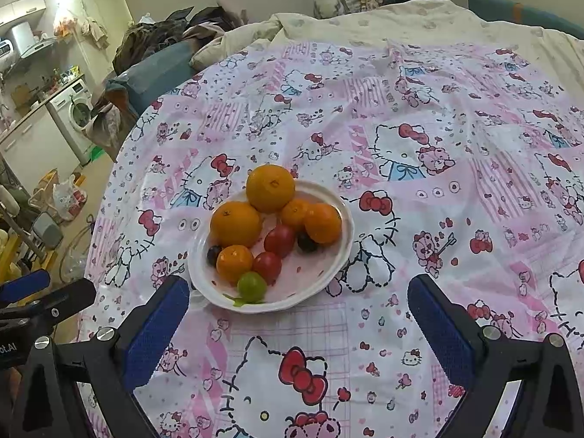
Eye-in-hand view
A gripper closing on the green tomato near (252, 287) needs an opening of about 3 cm.
